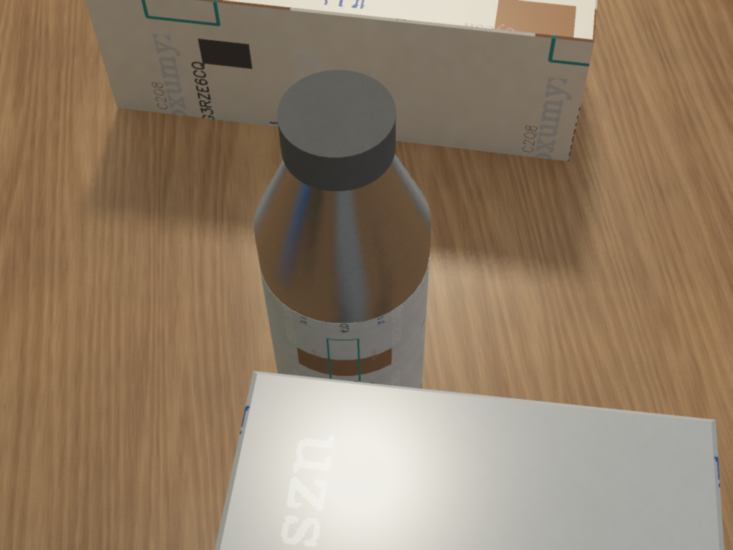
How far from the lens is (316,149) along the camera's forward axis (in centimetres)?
25.9

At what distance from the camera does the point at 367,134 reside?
0.26m

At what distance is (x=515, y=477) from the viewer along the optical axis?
13.5cm

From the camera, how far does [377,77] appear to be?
1.398 feet

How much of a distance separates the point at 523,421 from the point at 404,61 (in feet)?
0.97

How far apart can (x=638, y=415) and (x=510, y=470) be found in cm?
1.9

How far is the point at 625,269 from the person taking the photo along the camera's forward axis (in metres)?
0.42

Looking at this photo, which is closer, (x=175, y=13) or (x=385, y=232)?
(x=385, y=232)

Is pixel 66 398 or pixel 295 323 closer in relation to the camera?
pixel 295 323

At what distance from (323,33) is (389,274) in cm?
15.6

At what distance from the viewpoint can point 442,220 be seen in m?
0.43

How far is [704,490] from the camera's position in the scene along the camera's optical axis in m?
0.13

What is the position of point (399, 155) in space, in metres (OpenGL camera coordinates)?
(0.014, 0.051, -0.452)

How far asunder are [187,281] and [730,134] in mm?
239

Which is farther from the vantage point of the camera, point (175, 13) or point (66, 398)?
point (175, 13)

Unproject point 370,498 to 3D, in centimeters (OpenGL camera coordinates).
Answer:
(0.1, -2.8, -13.4)

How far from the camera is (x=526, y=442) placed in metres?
0.14
